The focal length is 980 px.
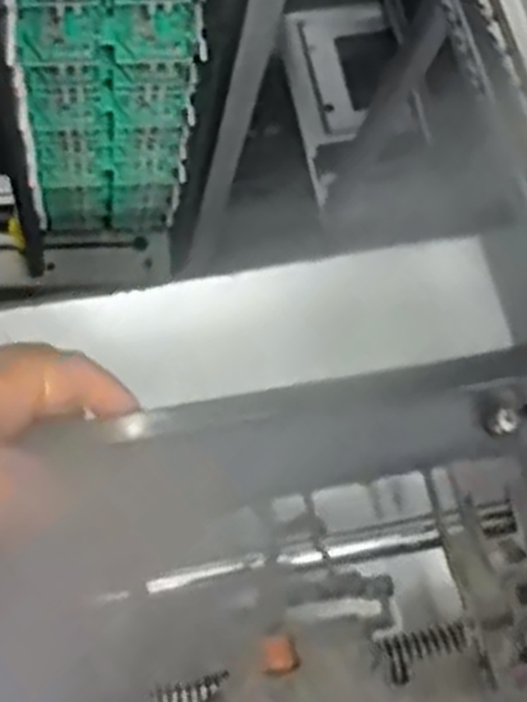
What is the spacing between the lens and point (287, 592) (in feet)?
1.24

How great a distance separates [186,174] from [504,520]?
485 mm

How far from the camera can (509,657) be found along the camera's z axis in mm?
380

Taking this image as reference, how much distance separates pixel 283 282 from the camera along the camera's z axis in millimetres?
514

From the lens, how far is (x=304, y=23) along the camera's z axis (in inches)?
44.44

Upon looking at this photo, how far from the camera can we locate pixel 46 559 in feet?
1.19

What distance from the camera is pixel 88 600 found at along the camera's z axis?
14.33 inches

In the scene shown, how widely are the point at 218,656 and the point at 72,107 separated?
45.6cm

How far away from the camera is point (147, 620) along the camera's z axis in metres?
0.37

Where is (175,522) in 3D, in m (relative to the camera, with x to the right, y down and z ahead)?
(-0.033, 0.060, 0.374)

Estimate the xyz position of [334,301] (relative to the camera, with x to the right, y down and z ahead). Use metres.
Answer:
(0.036, -0.027, 0.516)

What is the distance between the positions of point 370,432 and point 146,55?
33.3 centimetres

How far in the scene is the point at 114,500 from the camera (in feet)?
1.21

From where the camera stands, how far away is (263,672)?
37.0cm

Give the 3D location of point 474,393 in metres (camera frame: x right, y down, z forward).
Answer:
(0.079, 0.014, 0.397)
